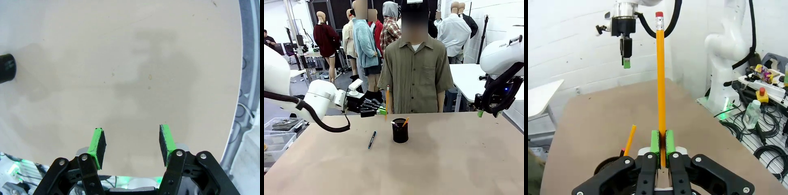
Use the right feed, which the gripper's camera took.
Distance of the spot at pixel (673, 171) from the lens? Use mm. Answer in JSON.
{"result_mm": 86}

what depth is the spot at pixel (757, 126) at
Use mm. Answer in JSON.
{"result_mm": 572}

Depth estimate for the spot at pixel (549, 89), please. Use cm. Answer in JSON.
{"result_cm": 89.9}

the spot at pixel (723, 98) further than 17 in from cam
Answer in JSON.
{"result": true}

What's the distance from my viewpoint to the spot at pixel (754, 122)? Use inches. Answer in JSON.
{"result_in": 22.3}

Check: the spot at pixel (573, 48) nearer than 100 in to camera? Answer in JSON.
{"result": true}

